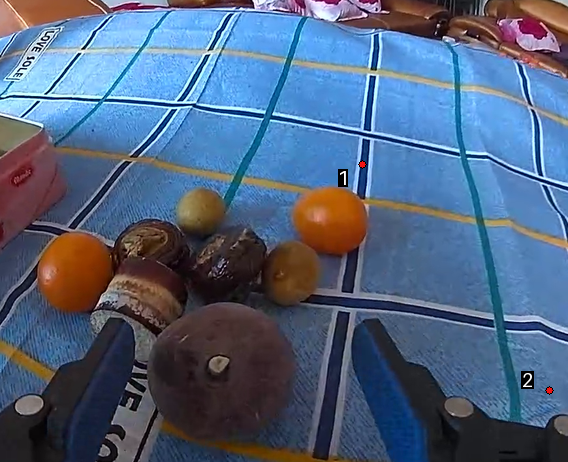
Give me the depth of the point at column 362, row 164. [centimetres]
27 cm.
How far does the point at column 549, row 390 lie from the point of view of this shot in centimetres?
14 cm.
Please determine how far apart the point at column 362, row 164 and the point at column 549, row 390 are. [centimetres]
19 cm.
